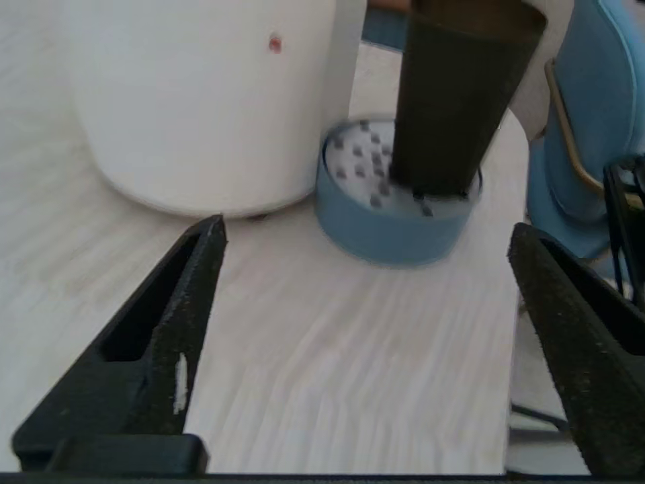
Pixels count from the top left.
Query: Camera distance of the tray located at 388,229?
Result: 29.2 cm
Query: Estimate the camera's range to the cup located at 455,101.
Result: 24.4 cm
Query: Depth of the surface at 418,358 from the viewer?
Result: 26.8 cm
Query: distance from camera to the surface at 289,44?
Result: 24.3 cm
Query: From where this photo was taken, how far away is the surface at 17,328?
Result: 26.3 cm
